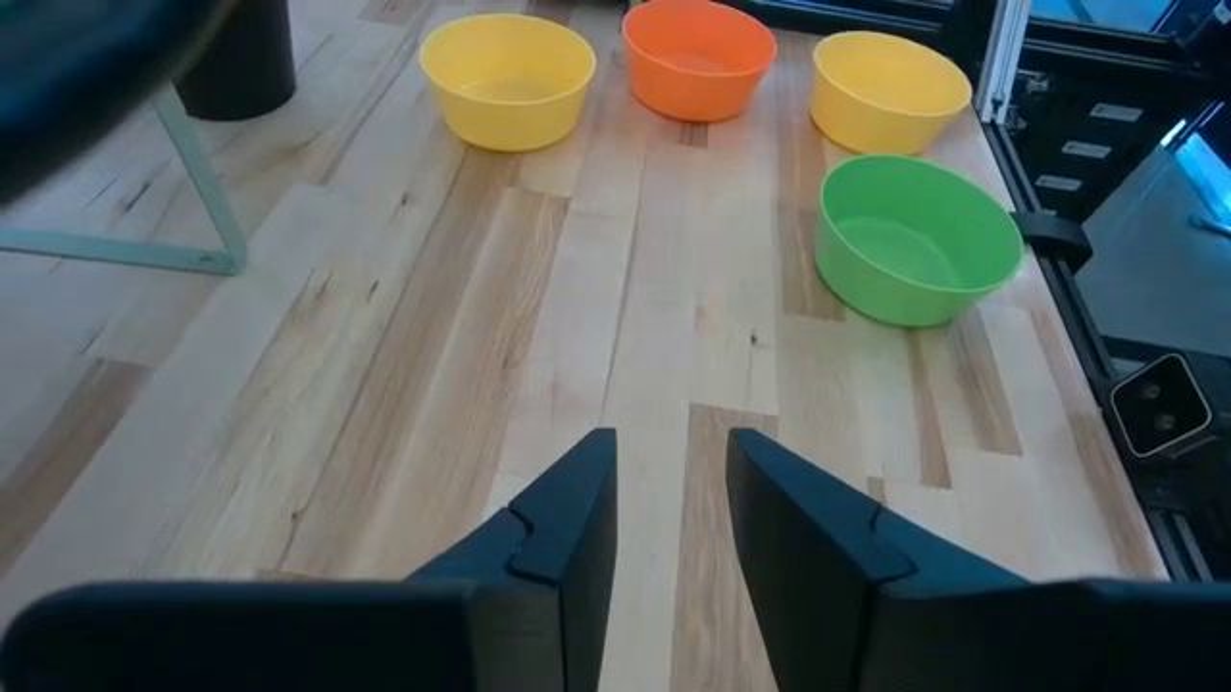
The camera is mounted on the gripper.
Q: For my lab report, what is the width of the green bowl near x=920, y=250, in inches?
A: 4.6 in
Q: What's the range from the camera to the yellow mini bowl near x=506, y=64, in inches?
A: 18.5 in
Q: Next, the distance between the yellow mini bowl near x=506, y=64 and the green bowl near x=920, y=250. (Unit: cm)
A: 32.6 cm
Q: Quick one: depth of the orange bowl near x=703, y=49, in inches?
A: 20.6 in
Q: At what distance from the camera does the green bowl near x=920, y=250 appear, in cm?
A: 40.7 cm
